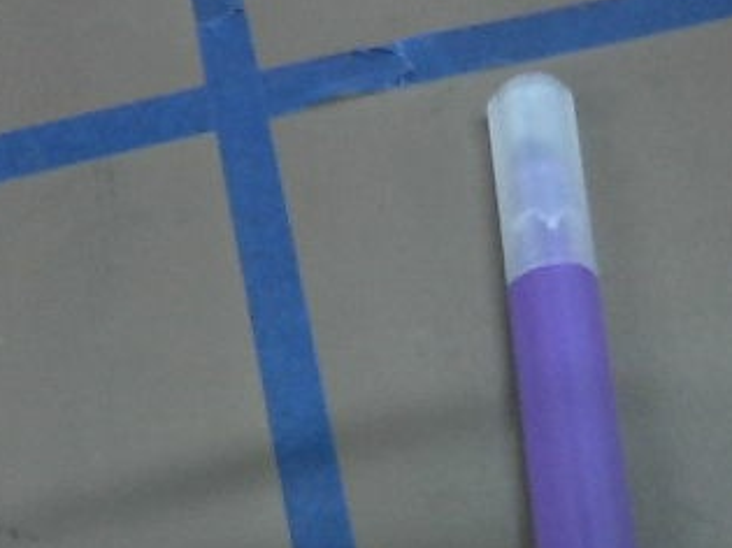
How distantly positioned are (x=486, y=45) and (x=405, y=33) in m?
0.016

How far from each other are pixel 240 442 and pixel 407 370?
0.102 feet

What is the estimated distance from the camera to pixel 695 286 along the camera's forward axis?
186 millimetres

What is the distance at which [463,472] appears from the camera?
0.583ft

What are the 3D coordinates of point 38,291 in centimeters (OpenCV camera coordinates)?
(-5.8, 0.3, 19.7)

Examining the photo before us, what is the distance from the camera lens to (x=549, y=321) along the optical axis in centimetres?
17.6

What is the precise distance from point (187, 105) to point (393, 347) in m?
0.062

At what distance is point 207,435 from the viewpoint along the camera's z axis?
0.605 ft

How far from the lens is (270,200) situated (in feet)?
0.655

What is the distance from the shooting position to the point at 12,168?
207mm

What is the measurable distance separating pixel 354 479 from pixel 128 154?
0.247 ft

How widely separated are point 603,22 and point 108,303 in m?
0.106

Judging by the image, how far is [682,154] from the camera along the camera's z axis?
7.70 inches

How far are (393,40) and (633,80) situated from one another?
0.046 m

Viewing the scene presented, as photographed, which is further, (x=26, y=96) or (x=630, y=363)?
(x=26, y=96)

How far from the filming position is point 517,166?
0.187 metres

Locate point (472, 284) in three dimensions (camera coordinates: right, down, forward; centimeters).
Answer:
(1.9, 0.2, 19.0)

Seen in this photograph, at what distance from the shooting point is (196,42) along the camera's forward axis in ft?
0.701

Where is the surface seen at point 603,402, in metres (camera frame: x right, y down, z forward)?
(0.039, 0.021, 0.173)

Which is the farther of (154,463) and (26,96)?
(26,96)

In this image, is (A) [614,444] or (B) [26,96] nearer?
(A) [614,444]
